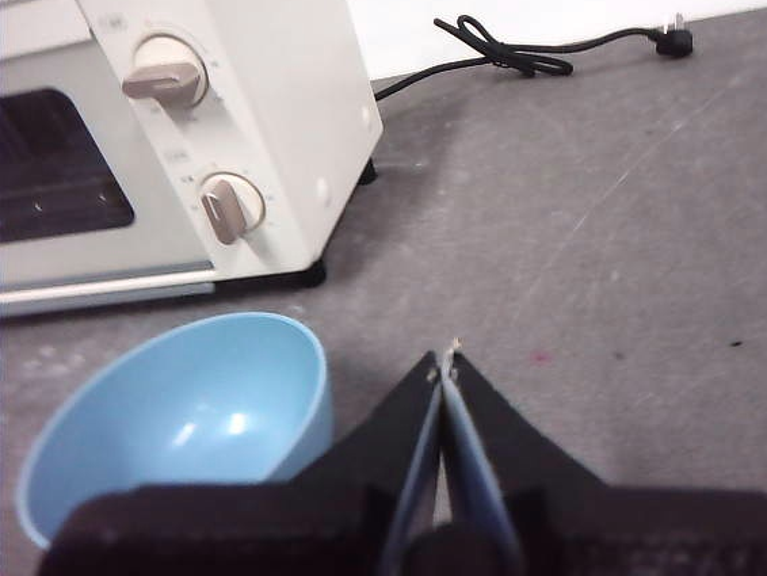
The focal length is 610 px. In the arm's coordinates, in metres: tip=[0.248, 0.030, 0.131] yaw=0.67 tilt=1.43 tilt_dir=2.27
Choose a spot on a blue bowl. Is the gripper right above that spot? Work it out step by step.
Blue bowl: at (220, 400)
Where the gripper would land: below the image
Gap right in the image: about -0.131 m
Gap up in the image: about 0.120 m
Image right, in the arm's axes = (cos(yaw), sin(yaw)) = (cos(0.67), sin(0.67)) = (0.784, 0.621)
Image up, in the arm's axes = (-sin(yaw), cos(yaw)) = (-0.621, 0.784)
Move = gap right * image right + gap up * image up = -0.131 * (0.784, 0.621) + 0.120 * (-0.621, 0.784) = (-0.177, 0.013) m
Goal = tip + move = (0.248, 0.030) + (-0.177, 0.013) = (0.071, 0.043) m
Length of the move = sqrt((-0.177)^2 + 0.013^2) = 0.177 m
Lined up (within 0.02 m)? 0.177 >= 0.02, so no
